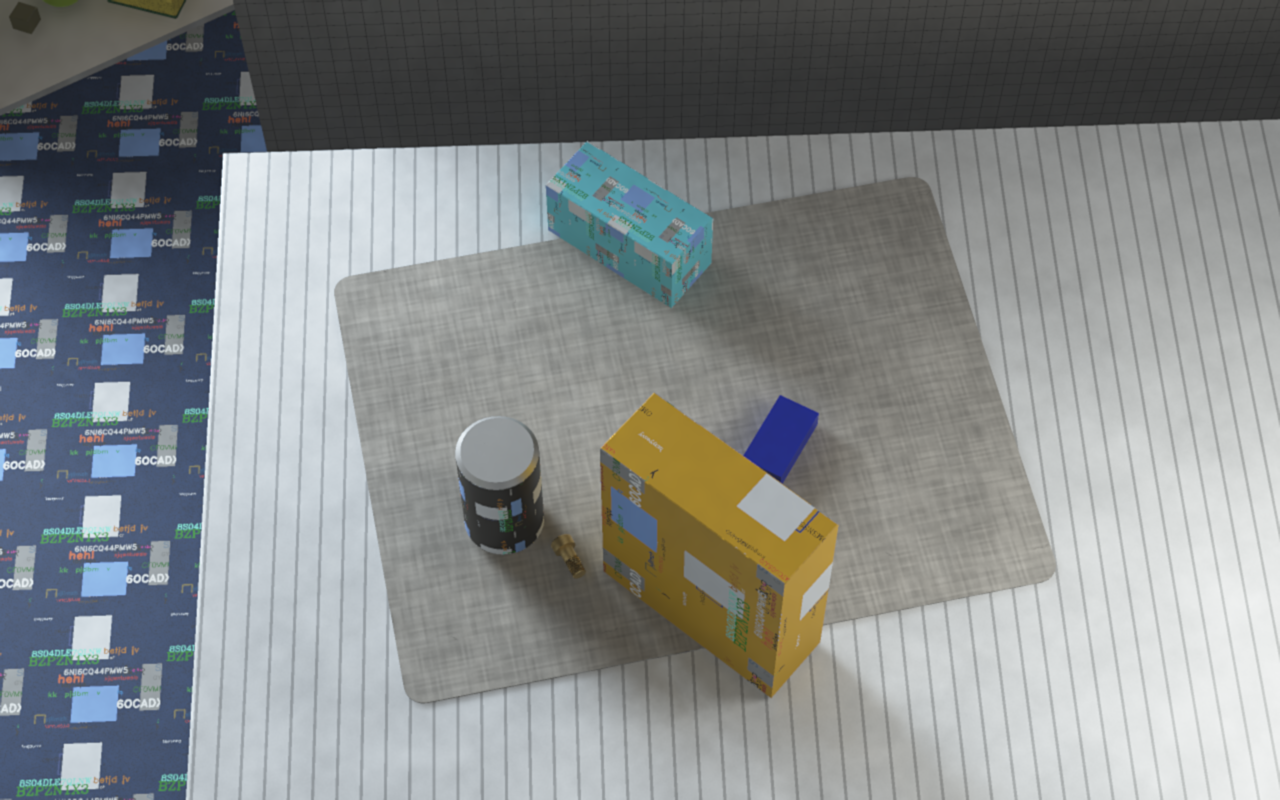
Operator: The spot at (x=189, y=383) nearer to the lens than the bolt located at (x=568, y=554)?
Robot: No
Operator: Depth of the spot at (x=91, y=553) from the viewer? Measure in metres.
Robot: Approximately 2.99 m.
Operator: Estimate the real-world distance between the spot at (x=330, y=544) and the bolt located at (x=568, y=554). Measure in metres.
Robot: Roughly 0.20 m.
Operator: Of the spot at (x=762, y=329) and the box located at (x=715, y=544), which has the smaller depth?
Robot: The box located at (x=715, y=544), by the look of it.
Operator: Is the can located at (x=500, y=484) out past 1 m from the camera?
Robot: Yes
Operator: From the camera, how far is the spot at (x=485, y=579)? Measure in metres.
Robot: Roughly 1.97 m.
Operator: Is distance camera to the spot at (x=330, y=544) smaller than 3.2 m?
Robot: Yes
